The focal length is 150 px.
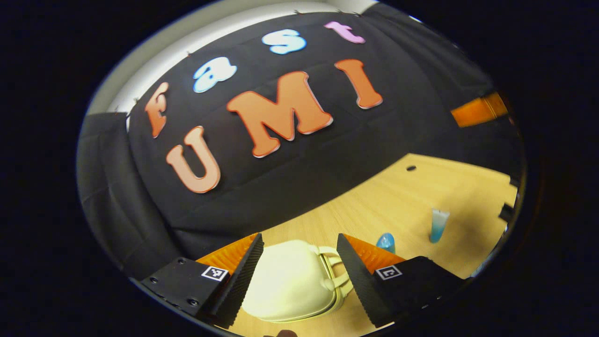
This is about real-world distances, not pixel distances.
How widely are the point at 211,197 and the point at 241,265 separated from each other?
0.72 meters

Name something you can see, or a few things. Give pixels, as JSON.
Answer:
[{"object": "small blue bottle", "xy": [386, 242]}, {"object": "small cream suitcase", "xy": [290, 283]}, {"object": "pale blue tube", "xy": [438, 225]}]

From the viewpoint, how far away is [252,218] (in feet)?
2.35

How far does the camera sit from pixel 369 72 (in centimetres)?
53.4

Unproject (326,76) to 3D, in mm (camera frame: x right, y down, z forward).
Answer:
(123, -481, 540)

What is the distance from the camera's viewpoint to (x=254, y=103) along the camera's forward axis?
21.97 inches

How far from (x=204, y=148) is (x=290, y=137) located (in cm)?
40.9

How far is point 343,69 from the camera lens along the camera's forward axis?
0.53 meters

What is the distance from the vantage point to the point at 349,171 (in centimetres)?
67.8

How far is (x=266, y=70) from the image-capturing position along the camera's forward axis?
1.697 ft

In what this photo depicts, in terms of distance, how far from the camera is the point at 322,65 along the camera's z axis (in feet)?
1.72

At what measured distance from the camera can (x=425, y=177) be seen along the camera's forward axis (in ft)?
1.56

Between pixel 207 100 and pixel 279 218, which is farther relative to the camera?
pixel 279 218

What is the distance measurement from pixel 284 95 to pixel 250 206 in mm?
608

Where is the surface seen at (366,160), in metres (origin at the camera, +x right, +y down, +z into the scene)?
(0.317, -0.057, 0.655)

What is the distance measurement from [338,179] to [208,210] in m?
0.71
